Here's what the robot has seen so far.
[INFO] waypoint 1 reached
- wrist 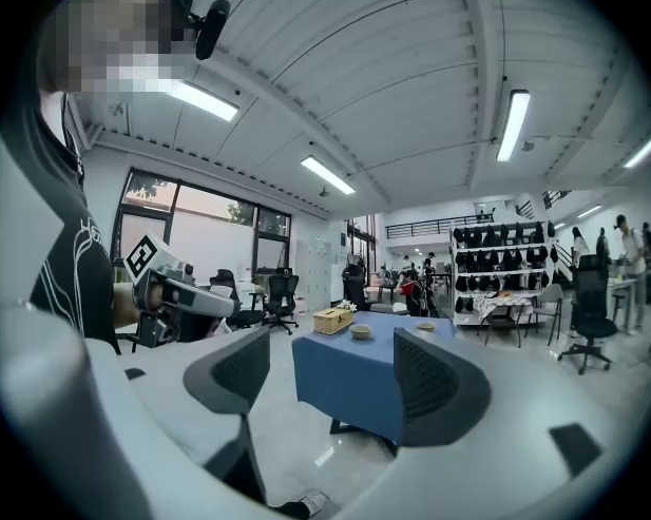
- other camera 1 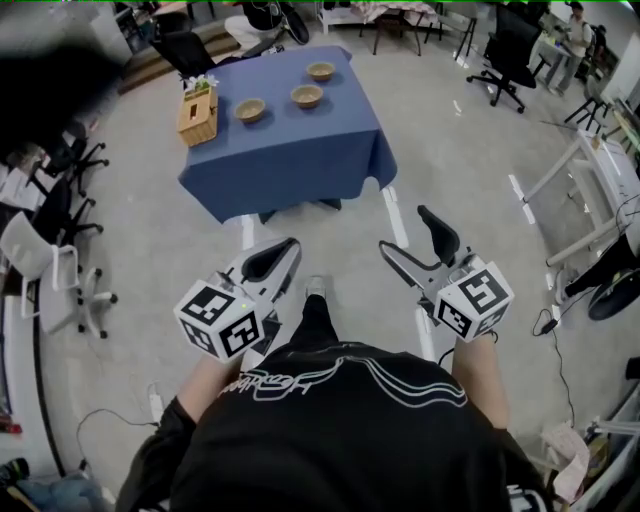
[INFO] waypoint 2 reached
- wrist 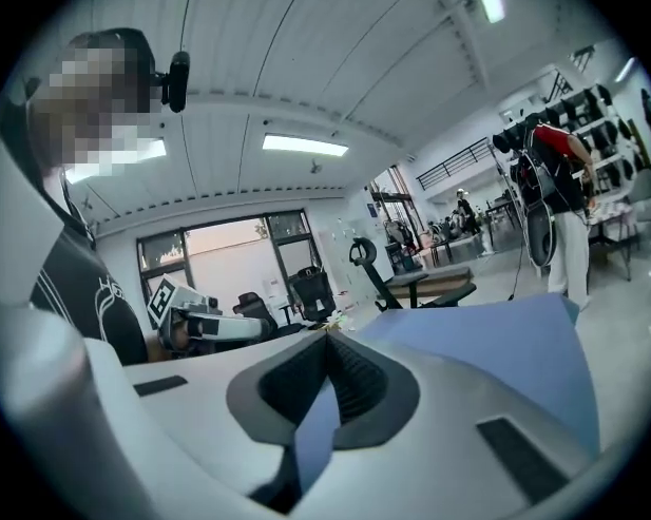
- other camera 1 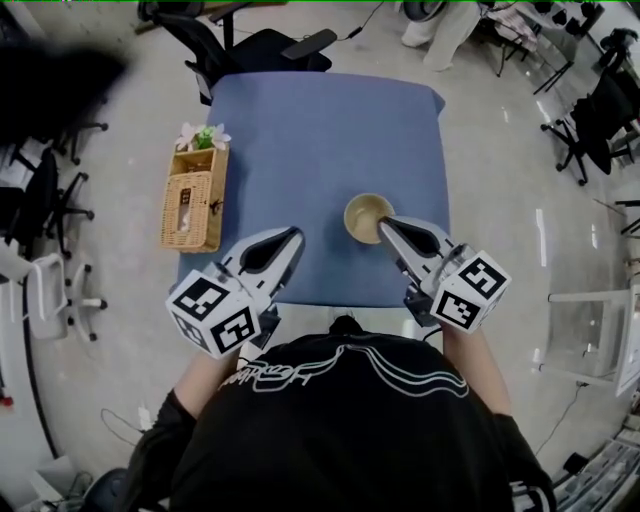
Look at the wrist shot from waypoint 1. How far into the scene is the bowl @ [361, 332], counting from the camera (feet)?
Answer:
2.4 ft
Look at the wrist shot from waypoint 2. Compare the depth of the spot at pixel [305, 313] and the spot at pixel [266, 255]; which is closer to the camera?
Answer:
The spot at pixel [305, 313]
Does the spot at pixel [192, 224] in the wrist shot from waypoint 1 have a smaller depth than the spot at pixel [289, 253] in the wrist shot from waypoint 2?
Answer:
Yes
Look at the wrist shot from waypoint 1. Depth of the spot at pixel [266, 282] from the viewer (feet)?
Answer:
11.8 ft
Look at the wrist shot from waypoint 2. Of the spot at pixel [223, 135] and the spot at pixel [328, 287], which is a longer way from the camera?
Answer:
The spot at pixel [328, 287]
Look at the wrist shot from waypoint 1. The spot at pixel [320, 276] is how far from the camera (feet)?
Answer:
13.2 ft
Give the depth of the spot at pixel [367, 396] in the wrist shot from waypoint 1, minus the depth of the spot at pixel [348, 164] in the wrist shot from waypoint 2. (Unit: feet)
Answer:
-8.1 ft
